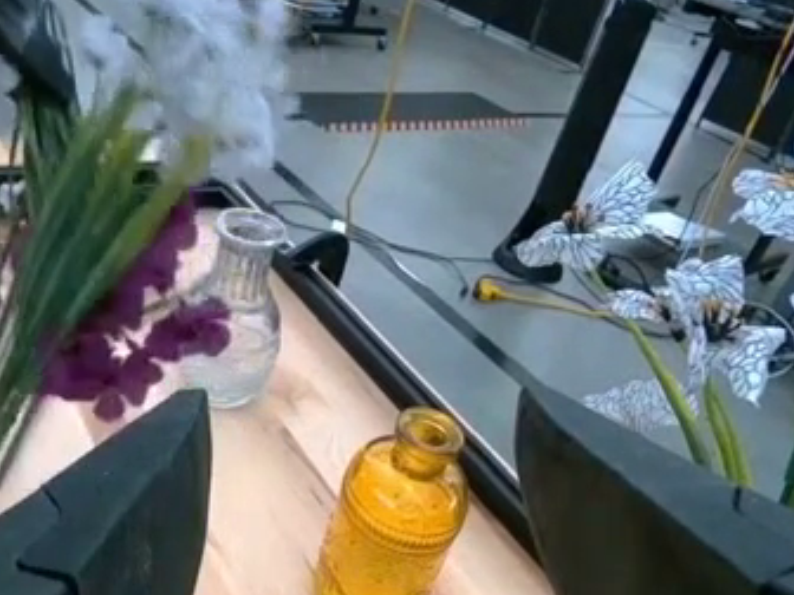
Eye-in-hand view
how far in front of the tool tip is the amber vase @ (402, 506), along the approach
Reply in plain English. 0.223 m or so.
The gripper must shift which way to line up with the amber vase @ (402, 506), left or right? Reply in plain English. Right, that's it.
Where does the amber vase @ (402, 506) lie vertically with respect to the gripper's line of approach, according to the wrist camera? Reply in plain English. Roughly 0.178 m down.
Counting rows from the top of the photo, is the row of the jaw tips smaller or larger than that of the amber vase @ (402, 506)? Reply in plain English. The row number is smaller for the jaw tips.
